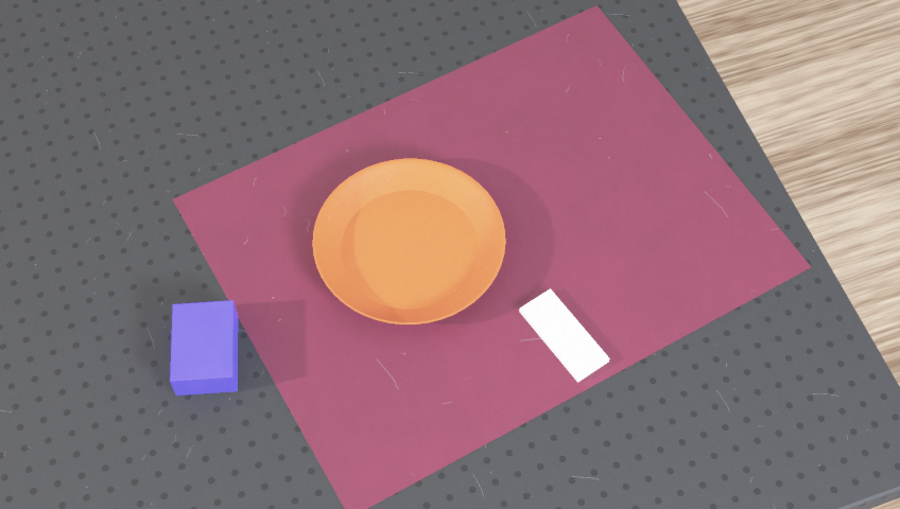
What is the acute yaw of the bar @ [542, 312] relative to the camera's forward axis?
approx. 36°
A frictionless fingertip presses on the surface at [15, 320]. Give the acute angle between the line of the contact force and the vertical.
approx. 0°
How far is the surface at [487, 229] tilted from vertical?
approx. 58°
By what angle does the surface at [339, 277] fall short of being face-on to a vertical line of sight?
approx. 30°
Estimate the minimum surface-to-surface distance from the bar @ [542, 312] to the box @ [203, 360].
approx. 21 cm
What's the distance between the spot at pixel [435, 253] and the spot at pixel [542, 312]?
approx. 10 cm
